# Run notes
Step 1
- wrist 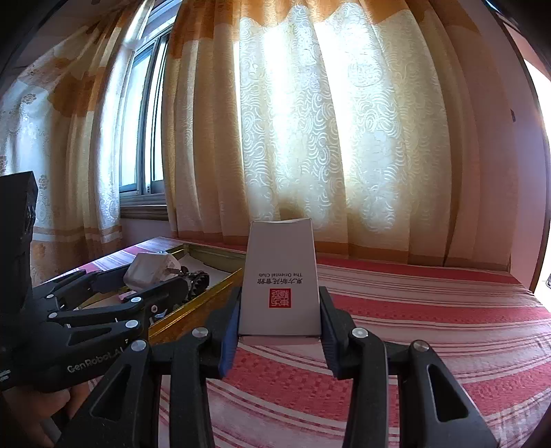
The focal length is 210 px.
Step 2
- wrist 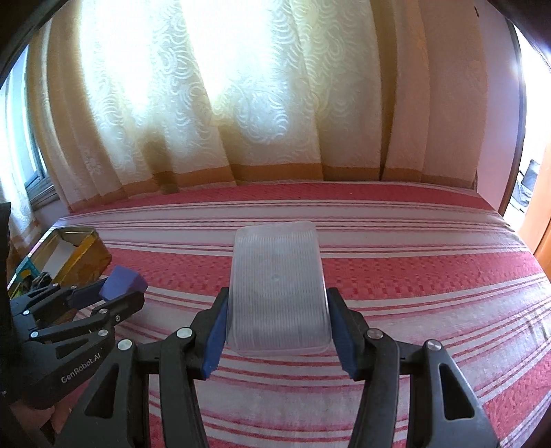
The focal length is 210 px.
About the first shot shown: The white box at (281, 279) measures 0.04 m across.
